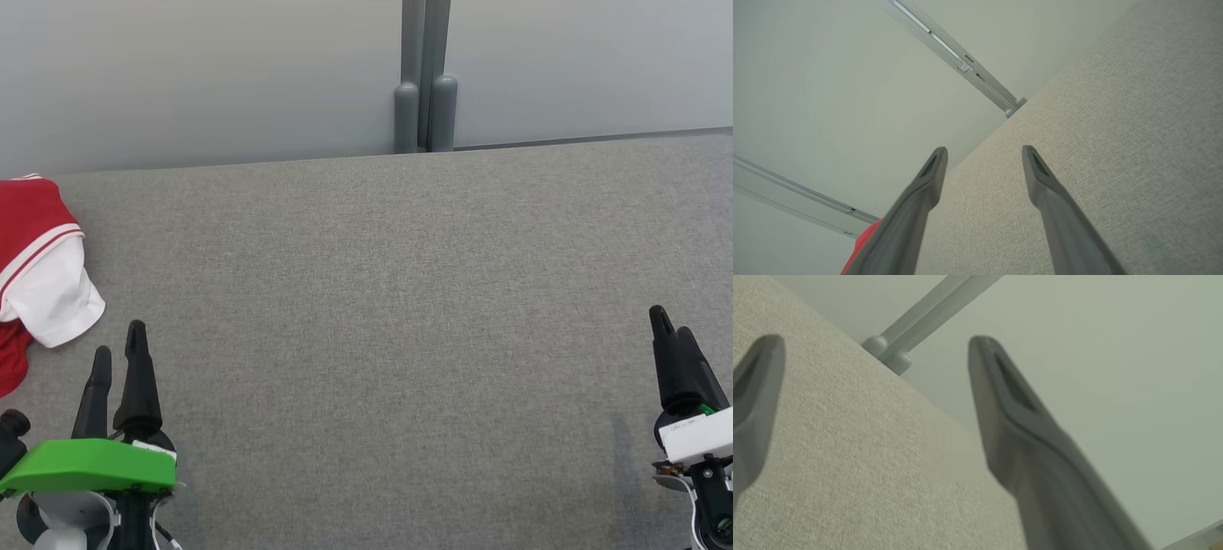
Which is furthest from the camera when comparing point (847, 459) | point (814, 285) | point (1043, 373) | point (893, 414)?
point (1043, 373)

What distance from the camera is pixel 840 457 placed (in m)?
0.31

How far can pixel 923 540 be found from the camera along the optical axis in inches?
13.35

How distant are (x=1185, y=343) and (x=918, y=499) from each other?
2.194ft

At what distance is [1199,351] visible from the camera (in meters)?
0.89

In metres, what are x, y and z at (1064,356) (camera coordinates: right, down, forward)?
(0.152, -0.103, 0.888)

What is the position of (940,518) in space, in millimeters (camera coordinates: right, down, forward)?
(-30, 79, 370)

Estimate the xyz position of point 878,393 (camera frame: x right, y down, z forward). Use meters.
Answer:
(-0.087, -0.016, 0.408)

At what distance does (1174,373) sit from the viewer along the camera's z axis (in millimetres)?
924

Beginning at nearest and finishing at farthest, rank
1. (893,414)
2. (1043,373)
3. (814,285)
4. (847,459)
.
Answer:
(847,459) < (893,414) < (814,285) < (1043,373)

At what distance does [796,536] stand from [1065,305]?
25.99 inches

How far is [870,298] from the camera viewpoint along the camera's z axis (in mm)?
754

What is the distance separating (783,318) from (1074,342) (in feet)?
2.00

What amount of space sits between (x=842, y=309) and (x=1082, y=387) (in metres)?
0.47

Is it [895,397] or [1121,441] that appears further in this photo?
[1121,441]

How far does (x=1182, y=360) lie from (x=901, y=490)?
0.70 m

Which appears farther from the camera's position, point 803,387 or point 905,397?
point 905,397

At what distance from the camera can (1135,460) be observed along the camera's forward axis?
1084 millimetres

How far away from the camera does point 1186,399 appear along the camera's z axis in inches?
38.22

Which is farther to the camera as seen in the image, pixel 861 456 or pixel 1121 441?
pixel 1121 441

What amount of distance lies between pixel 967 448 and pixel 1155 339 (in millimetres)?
512

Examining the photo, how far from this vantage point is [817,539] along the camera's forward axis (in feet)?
0.85

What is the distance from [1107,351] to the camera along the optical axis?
881 mm
